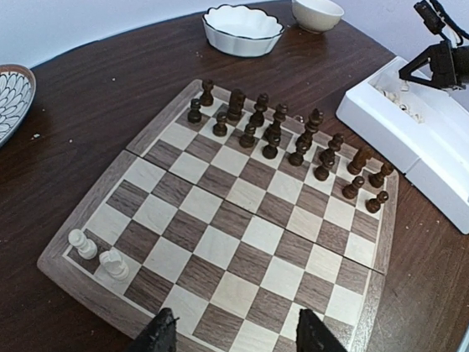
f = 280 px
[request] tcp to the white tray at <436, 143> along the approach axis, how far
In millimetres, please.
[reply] about 270 millimetres
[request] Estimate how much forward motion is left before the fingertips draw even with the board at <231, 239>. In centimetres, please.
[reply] about 13.1 centimetres
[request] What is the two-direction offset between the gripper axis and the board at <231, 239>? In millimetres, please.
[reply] 5 millimetres to the left, then 60 millimetres down
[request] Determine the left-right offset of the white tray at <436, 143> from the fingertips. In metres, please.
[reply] 0.292 metres to the right
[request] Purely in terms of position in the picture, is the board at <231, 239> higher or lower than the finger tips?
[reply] higher
